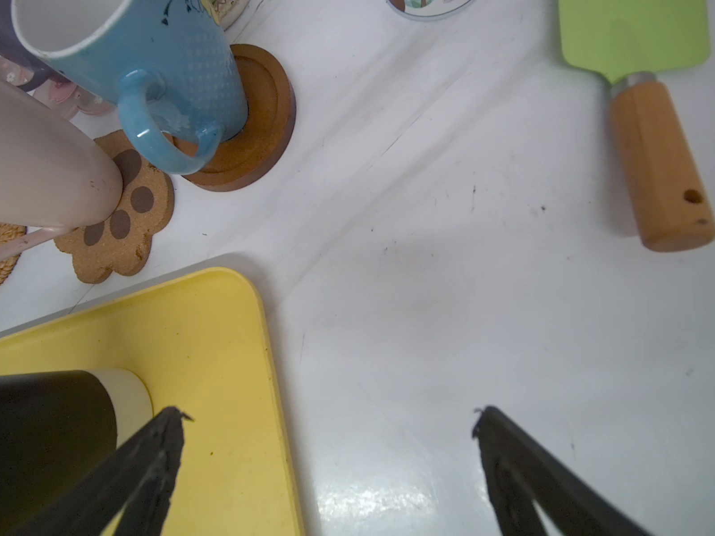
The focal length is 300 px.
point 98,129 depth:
24.4 cm.
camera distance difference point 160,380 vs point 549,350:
2.9 cm.
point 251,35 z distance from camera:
22.9 cm.
